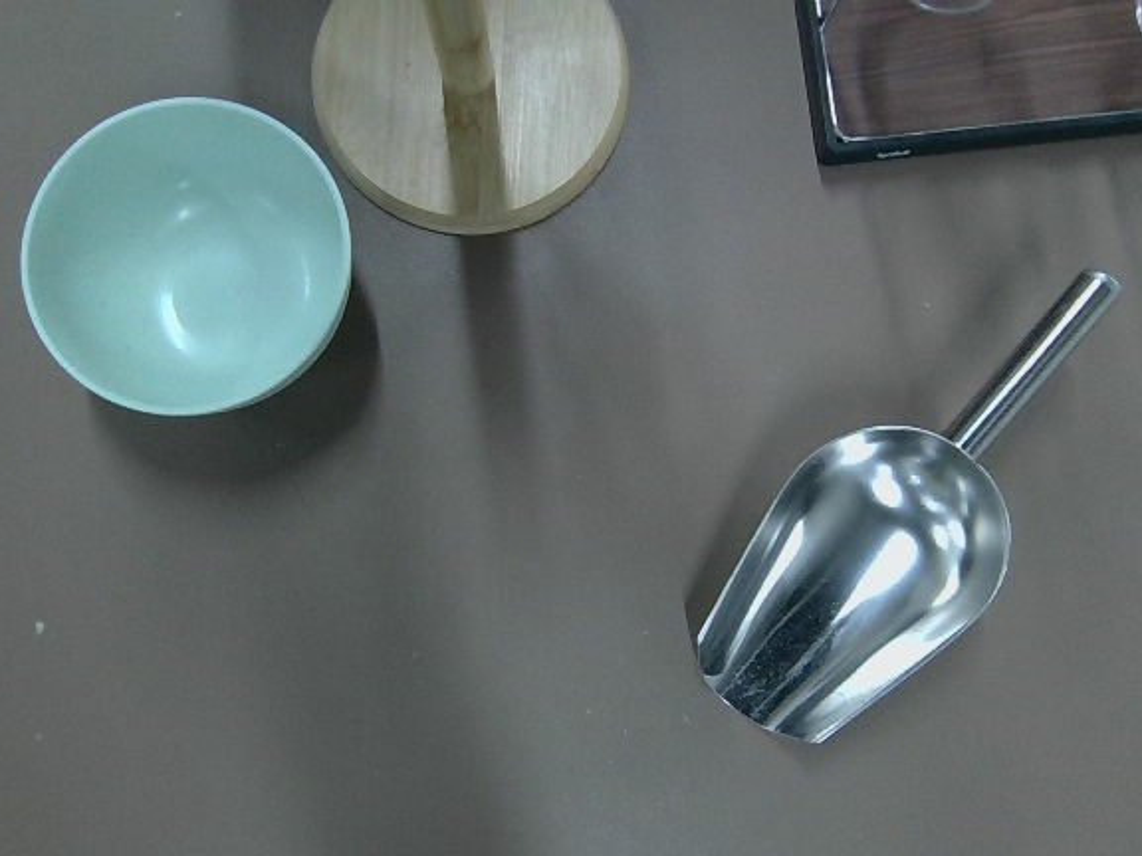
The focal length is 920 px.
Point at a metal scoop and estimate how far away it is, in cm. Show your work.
Pixel: (873, 559)
Endpoints: (870, 429), (996, 589)
Size in the image = √((996 − 870)² + (589 − 429)²) = 204 px
Real size ≈ 8.5 cm
Depth = focal length × real size / size in the image = 920 × 8.5 / 204 = 38.3 cm
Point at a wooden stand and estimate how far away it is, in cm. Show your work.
Pixel: (472, 113)
Endpoints: (318, 116), (623, 116)
Size in the image = 623 − 318 = 305 px
Real size ≈ 14.3 cm
Depth = focal length × real size / size in the image = 920 × 14.3 / 305 = 43.1 cm
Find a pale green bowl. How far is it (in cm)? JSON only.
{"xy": [185, 248], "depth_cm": 42.0}
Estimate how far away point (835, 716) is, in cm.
39.6
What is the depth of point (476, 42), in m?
0.390
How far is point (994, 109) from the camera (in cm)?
43.8
